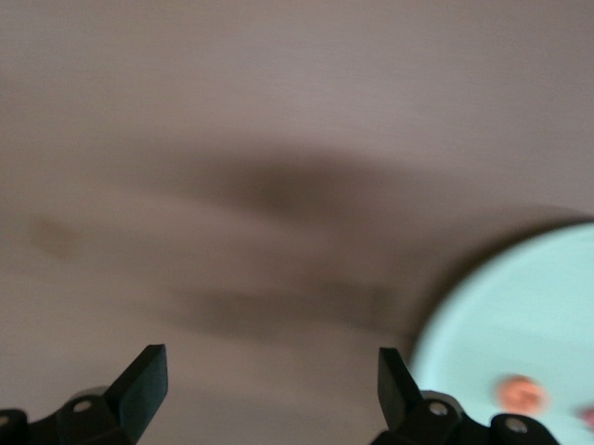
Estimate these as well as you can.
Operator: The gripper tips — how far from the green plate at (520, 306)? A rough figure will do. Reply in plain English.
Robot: Distance from the claw tips to the green plate at (520, 306) is estimated at 15 centimeters.
